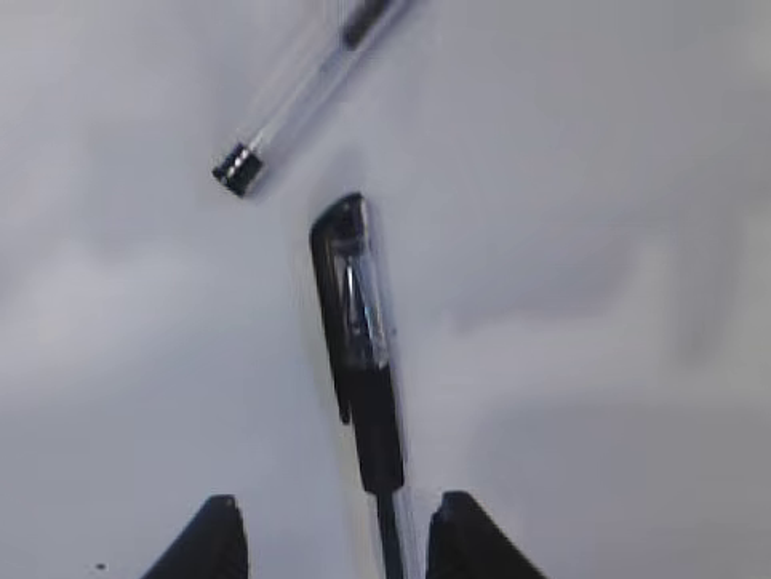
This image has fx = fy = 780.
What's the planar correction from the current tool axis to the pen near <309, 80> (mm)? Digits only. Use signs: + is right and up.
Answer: -4, 57
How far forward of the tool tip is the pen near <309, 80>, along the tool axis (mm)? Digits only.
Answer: 73
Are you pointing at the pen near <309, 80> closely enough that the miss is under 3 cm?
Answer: No
